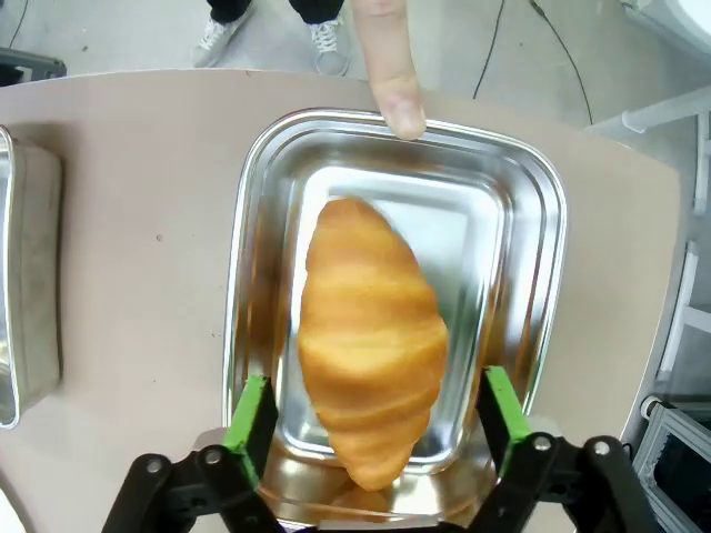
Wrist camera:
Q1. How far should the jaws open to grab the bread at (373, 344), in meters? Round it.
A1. 0.06 m

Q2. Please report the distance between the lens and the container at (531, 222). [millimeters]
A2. 162 mm

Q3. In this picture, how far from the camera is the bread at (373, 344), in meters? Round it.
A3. 0.15 m

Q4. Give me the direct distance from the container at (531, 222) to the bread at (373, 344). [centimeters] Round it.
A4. 9 cm

